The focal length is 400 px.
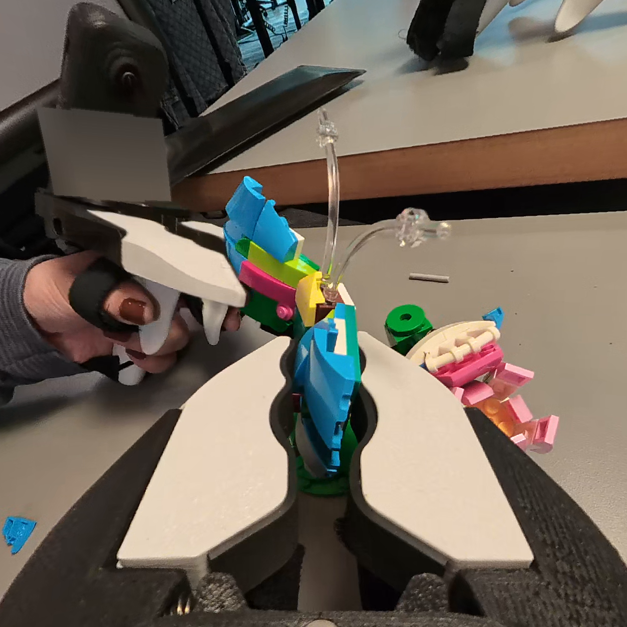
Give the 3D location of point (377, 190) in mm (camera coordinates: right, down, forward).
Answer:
(45, -82, 289)

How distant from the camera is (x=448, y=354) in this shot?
0.402 ft

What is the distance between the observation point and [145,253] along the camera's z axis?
0.167 m

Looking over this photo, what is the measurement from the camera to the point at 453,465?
2.99 inches

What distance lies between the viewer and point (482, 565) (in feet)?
0.188

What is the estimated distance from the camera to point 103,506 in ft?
0.227

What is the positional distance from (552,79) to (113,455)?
1.129 ft

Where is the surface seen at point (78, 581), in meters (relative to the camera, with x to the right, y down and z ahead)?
(-0.035, 0.040, 0.057)

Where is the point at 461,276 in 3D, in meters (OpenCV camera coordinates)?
(0.086, -0.020, 0.236)

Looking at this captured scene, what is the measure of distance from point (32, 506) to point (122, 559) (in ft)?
0.699

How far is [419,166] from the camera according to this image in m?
0.266

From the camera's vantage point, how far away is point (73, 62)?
215 millimetres

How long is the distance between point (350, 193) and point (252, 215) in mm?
157

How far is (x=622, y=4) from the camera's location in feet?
1.028

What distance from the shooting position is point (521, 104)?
25.4 cm
